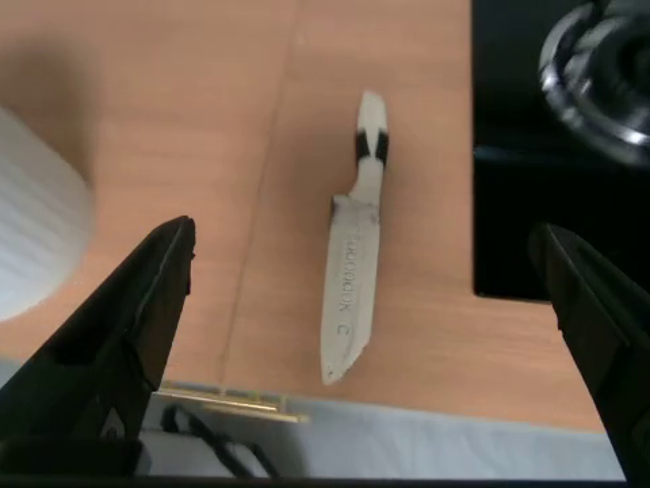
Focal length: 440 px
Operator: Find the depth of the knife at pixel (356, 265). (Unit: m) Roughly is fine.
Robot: Roughly 0.39 m from the viewpoint.
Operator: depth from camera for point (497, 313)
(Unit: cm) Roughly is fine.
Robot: Looks like 38 cm.
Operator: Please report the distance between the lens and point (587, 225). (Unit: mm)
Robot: It's about 408 mm away.
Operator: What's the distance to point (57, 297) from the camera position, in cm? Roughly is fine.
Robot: That's 39 cm.
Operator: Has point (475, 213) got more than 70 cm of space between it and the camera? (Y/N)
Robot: N
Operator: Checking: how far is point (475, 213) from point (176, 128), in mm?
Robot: Estimated: 318 mm.
